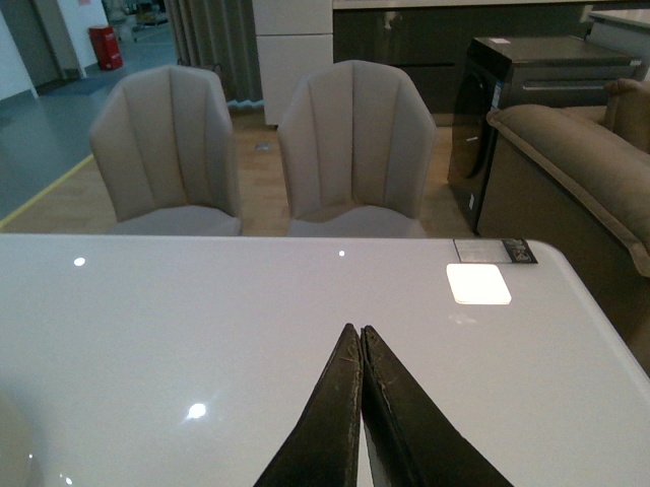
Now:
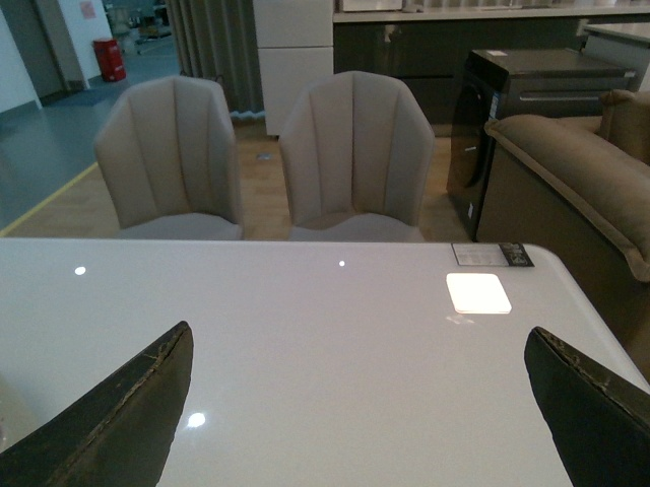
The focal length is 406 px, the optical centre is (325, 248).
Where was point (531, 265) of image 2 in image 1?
[535, 262]
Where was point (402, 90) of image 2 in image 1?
[403, 80]
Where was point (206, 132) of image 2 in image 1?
[203, 123]
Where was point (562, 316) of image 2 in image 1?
[565, 313]
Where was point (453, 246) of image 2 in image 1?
[455, 241]
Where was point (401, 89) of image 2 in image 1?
[402, 79]
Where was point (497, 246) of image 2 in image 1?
[499, 241]
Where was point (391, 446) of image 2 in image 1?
hidden
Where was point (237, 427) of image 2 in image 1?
[235, 429]
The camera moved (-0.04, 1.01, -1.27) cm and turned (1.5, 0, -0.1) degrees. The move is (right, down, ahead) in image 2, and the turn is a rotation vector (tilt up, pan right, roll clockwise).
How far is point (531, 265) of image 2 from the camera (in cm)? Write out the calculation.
In image 1: (535, 262)
Lens distortion: small
With the camera's turn undone = (535, 262) rotated by (-1.5, 0, 0.1) degrees = (535, 273)
Disparity in y = 273 - 265 = 8 px, too small to triangulate
Depth by eye ≈ 73.0 cm
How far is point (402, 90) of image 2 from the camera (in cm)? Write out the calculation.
In image 1: (403, 80)
Lens distortion: small
With the camera's turn undone = (403, 80) rotated by (-1.5, 0, 0.1) degrees = (402, 92)
Disparity in y = 92 - 90 = 2 px, too small to triangulate
Depth by eye ≈ 106.6 cm
